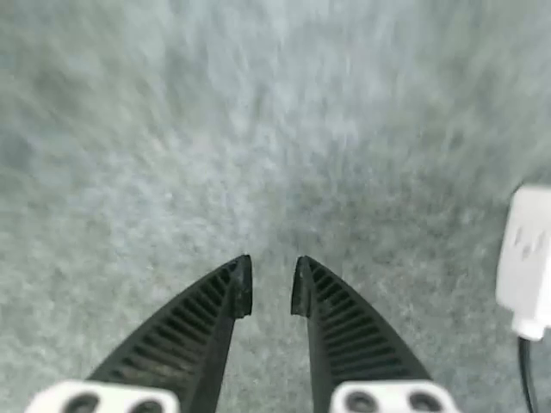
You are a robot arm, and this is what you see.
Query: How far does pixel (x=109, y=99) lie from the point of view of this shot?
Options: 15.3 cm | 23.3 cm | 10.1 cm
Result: 15.3 cm
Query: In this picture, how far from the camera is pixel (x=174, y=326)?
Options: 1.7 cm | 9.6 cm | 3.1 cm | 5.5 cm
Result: 9.6 cm
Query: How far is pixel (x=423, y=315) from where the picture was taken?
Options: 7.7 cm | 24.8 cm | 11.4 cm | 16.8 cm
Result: 16.8 cm
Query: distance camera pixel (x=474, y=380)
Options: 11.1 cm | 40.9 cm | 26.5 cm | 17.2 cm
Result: 17.2 cm
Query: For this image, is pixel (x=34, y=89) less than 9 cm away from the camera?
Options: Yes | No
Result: No
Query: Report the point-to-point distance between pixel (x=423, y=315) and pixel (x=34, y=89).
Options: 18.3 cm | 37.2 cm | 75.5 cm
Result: 18.3 cm
